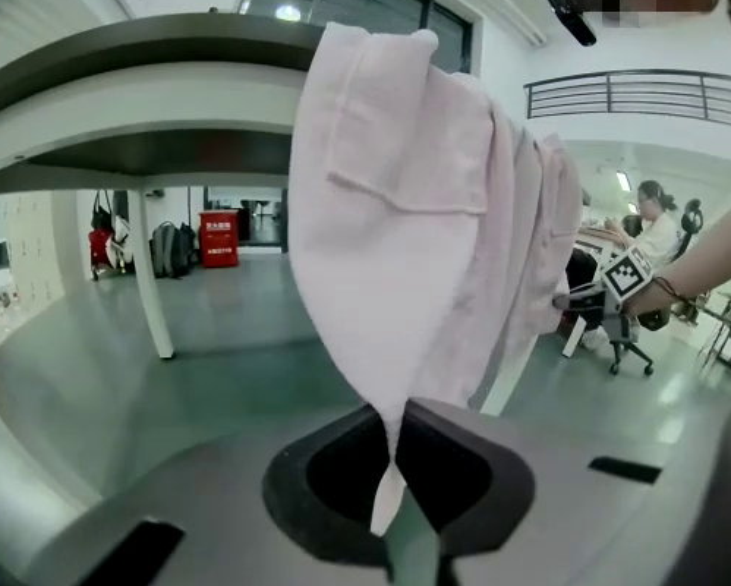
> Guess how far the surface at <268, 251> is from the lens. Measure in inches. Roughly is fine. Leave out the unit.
105
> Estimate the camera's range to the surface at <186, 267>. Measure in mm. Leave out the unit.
1744
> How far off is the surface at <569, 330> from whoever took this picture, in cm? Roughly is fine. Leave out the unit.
137
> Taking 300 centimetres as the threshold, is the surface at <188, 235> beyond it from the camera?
no
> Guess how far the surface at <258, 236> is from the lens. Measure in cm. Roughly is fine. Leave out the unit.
265
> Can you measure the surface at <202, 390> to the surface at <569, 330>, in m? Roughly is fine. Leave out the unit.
2.33
